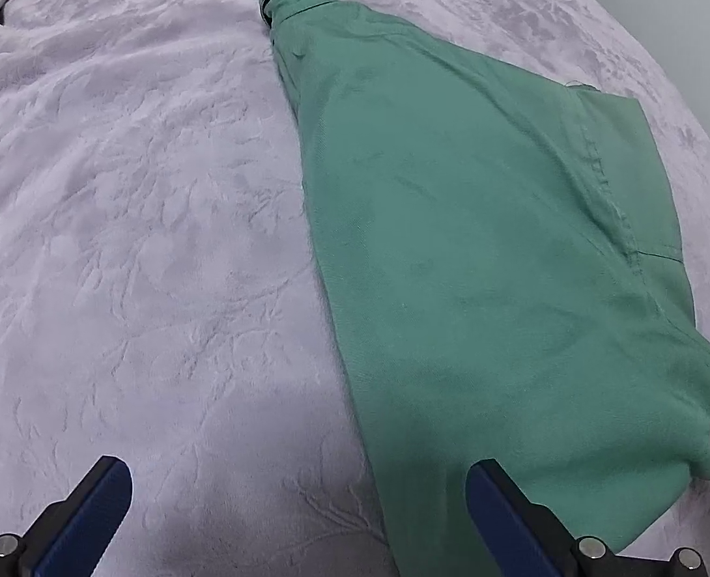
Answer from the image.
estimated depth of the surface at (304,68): 199 millimeters
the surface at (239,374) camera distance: 177 millimeters
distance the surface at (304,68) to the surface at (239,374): 166 millimeters
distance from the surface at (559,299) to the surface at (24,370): 270 millimeters
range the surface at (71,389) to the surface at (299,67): 212 millimeters
